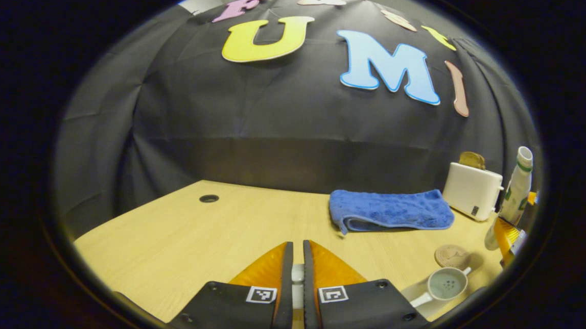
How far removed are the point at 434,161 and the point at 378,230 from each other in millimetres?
374

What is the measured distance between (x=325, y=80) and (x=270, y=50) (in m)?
0.22

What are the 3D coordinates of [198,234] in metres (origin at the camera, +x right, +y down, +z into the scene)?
(-0.173, 0.142, 0.231)

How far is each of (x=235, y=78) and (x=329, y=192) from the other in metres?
0.53

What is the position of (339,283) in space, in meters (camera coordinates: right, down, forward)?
(0.027, 0.078, 0.067)

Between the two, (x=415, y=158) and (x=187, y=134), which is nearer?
(x=415, y=158)

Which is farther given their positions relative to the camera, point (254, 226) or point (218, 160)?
point (218, 160)

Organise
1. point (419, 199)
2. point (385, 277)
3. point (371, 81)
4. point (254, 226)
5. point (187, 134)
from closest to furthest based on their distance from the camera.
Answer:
point (385, 277), point (254, 226), point (419, 199), point (371, 81), point (187, 134)

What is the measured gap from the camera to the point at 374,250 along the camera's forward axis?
21.6cm

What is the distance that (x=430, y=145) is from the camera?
39.3 cm

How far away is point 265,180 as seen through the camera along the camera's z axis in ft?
1.68

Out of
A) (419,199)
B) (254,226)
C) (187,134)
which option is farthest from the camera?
(187,134)

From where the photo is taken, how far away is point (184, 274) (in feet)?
0.42

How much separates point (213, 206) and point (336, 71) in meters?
0.57

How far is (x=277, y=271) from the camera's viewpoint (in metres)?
0.08

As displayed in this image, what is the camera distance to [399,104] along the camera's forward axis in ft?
1.31

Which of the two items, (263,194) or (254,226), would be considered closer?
(254,226)

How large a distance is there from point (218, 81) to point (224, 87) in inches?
1.61

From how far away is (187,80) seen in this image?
17.19 inches

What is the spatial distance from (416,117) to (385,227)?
0.41m

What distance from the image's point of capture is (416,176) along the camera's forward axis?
423 mm

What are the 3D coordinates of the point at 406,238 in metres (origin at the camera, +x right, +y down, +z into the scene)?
(0.230, 0.167, 0.234)

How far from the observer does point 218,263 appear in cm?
17.0
